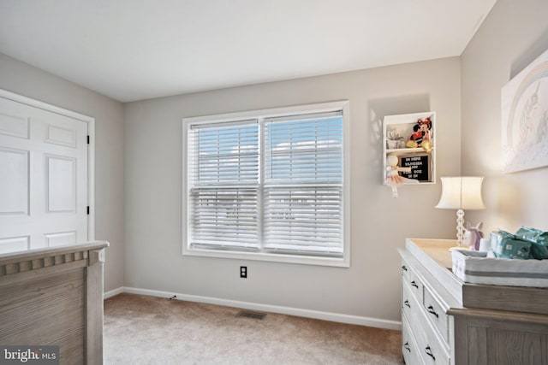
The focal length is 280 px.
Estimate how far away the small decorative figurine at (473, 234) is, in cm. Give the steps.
Edges: (478, 223), (478, 250)
True size ≈ 16.0 cm
Size in pixels = 250 - 223 = 27 px
Distance from the camera = focal length * true size / size in pixels = 280 * 16.0 / 27 = 165.9 cm
